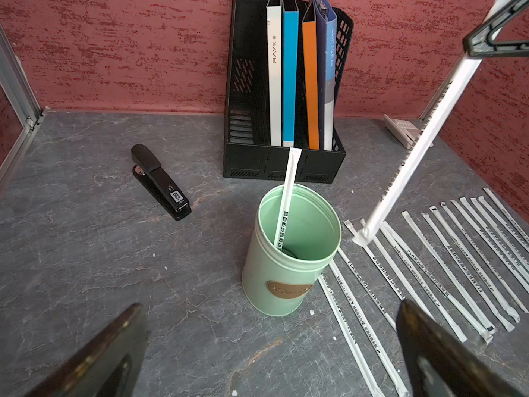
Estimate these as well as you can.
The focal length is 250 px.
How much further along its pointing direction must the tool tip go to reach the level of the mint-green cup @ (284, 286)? 152 mm
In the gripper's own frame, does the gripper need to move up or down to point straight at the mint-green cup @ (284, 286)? down
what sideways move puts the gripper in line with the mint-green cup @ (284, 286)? right 16 mm
